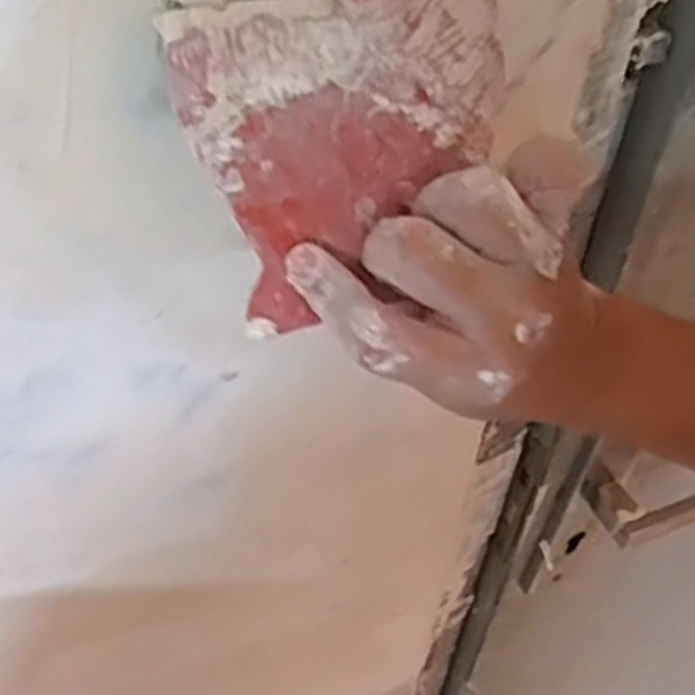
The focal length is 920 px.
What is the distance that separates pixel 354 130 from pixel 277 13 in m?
0.046

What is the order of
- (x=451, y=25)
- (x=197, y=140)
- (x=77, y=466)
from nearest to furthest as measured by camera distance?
(x=197, y=140)
(x=451, y=25)
(x=77, y=466)

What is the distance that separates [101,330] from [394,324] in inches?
5.81

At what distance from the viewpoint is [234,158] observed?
0.982 feet

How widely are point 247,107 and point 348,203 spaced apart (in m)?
0.049

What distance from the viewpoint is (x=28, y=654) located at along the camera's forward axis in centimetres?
53.3

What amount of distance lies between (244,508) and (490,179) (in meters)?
0.303

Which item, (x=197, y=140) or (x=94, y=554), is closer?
(x=197, y=140)

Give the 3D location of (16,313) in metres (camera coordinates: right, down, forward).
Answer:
(-0.129, -0.013, 0.355)

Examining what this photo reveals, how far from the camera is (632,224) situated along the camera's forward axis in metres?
0.456

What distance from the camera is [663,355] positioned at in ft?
1.220

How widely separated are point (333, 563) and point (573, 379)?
0.307m

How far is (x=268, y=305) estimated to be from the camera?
31.0 centimetres

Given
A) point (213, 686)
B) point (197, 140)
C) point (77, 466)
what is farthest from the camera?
point (213, 686)

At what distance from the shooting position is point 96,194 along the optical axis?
0.334 meters

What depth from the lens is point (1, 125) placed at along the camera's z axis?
296 millimetres

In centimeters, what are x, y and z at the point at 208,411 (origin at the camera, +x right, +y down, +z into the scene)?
(-6.8, 3.1, 45.0)

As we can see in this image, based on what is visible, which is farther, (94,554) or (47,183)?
(94,554)

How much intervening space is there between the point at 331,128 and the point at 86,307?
0.129 m

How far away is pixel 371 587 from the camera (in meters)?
0.675

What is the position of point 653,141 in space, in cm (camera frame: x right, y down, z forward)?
(14.1, -9.5, 42.9)

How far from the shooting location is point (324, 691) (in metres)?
0.778

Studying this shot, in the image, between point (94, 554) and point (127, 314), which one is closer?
point (127, 314)
